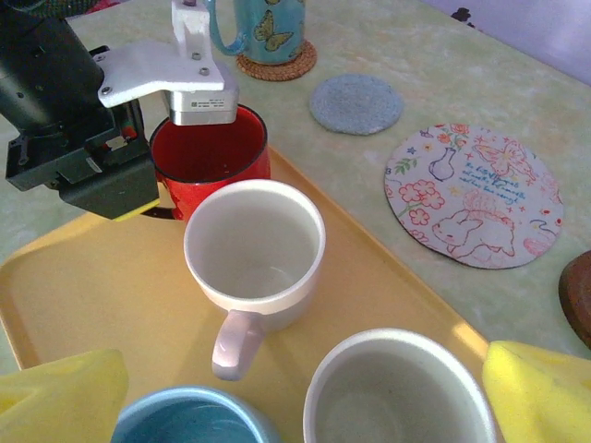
- To blur out the red cup at pixel (199, 159) for privacy, which half of the image can stay sharp, left or right?
- right
- Would cropping away the left half of this picture keep the red cup at pixel (199, 159) in view?
- no
